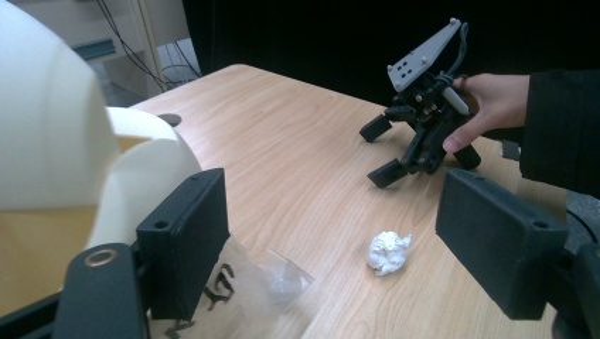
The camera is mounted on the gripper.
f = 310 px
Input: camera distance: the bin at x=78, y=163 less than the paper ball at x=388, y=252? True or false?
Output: true
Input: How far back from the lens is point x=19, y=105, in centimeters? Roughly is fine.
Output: Its depth is about 8 centimeters.
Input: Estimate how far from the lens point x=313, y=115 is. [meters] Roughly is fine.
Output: Maybe 0.49 meters.
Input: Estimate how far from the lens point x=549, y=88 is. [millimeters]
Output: 268 millimeters, roughly.
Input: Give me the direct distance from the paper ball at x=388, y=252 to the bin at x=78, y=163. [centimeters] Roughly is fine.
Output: It comes to 23 centimeters.
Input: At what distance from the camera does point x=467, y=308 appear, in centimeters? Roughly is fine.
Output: Looks like 25 centimeters.
